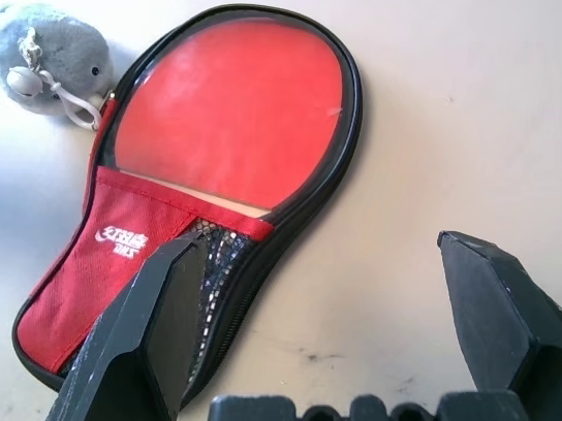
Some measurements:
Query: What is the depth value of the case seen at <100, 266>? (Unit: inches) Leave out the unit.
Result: 9.9
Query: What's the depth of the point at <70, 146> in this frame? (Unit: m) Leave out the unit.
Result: 0.325
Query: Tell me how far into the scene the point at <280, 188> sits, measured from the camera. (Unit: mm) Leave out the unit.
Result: 258
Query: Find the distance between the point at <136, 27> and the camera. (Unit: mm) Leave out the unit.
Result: 375
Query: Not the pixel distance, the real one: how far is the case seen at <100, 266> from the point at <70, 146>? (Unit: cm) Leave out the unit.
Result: 12.6
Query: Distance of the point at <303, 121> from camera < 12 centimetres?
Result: No
